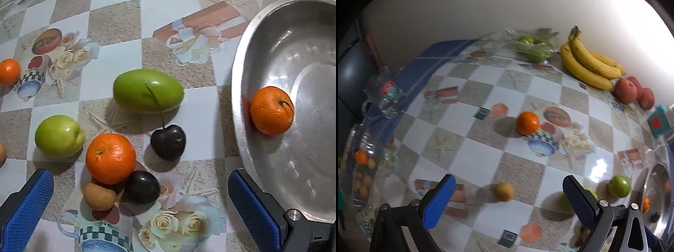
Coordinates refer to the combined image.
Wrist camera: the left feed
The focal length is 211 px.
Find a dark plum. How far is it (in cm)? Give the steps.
Pixel: (142, 188)
Opposite edges: (125, 184), (160, 191)
Size in the image = √((160 − 125)² + (191 − 184)²) = 36 px
Real size ≈ 2.6 cm
Depth = focal length × real size / size in the image = 211 × 2.6 / 36 = 15.2 cm
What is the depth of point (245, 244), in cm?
12.4
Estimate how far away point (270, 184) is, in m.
0.125
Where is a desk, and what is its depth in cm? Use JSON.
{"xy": [112, 19], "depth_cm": 22.5}
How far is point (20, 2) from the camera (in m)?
0.313
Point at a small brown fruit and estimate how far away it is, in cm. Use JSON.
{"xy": [99, 196], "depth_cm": 14.6}
